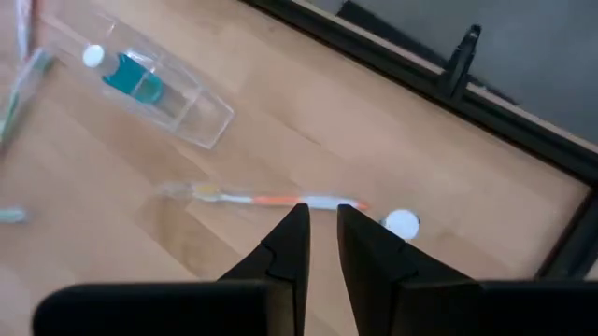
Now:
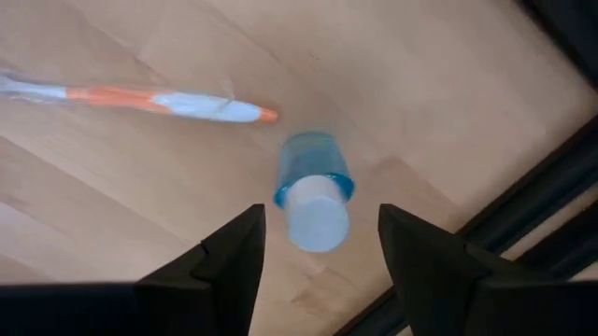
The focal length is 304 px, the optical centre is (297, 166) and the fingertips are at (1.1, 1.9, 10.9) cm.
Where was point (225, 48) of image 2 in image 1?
[338, 171]
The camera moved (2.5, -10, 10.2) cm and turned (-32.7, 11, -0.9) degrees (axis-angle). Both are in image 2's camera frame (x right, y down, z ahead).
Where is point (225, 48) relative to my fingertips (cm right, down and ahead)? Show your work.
In image 1: (338, 171)
Lens distortion: small
Corrected for the turn = (338, 171) rotated by (32.7, -11, 0.9) degrees = (281, -22)
Disparity in y = -22 - 48 = -70 px
Pixels from centre = -22 - 166 = -188 px
Depth = (focal length * move down - pixels from centre * move ahead) / disparity = (304 * (-10) - (-188) * 10.2) / (-70) = (-3040 - (-1917.6)) / (-70) = -1122.4 / (-70) = 16.0 cm
Right of the camera = (x - centre x) * depth / focal length = (225 - 297) * 16.0 / 304 = -3.8 cm
Down from the camera = (y - centre y) * depth / focal length = (48 - 166) * 16.0 / 304 = -6.2 cm
Offset = (right, down, depth) - fingertips = (-3.8, -6.2, 16.0) - (1.1, 1.9, 10.9) = (-4.9, -8.1, 5.1) cm
Is that point where the fingertips would close? no
